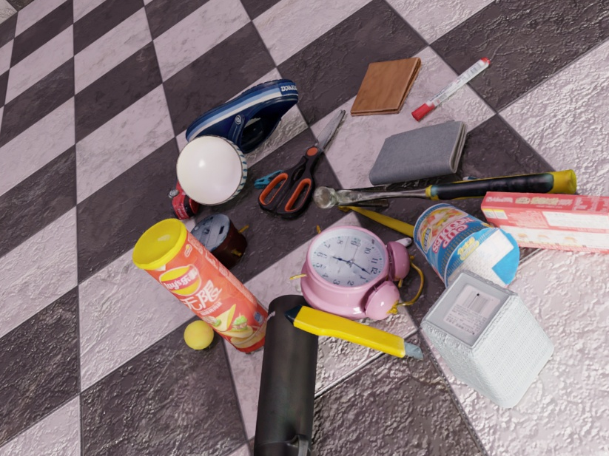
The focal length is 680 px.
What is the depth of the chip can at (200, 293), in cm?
86.0
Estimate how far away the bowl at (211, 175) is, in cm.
114.8
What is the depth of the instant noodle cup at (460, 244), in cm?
80.5
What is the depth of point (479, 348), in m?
0.654
